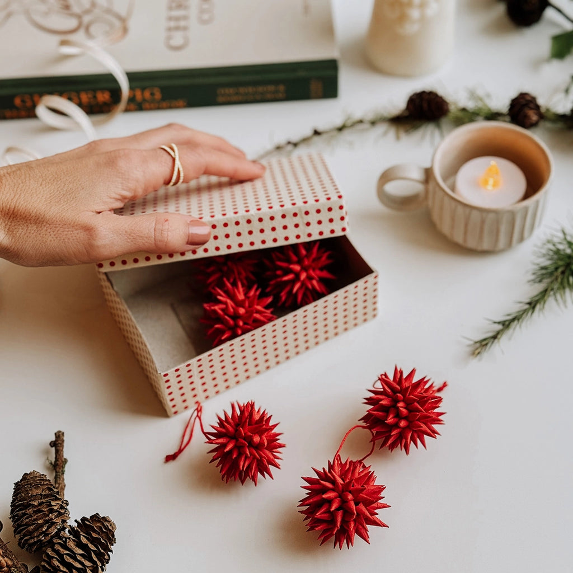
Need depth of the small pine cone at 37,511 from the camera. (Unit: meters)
0.519 meters.

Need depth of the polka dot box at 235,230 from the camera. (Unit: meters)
0.559 meters.

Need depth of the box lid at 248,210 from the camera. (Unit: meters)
0.562 meters.

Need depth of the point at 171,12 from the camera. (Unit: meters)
0.731 meters.

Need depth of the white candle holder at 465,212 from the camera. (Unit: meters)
0.603 meters.

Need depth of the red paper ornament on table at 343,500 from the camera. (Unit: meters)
0.513 meters.

